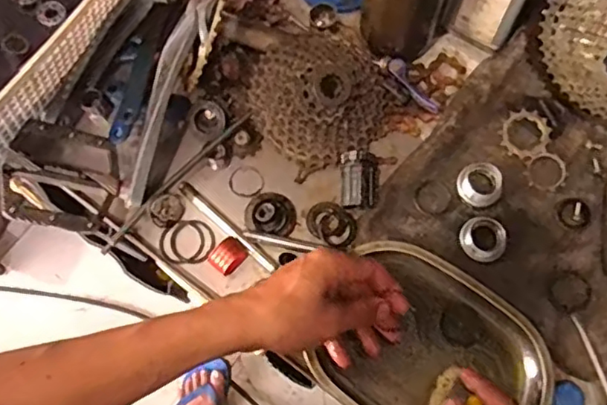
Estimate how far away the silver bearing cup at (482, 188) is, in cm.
57.4
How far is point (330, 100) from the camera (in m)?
0.548
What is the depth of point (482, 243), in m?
0.552
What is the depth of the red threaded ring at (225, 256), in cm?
54.7
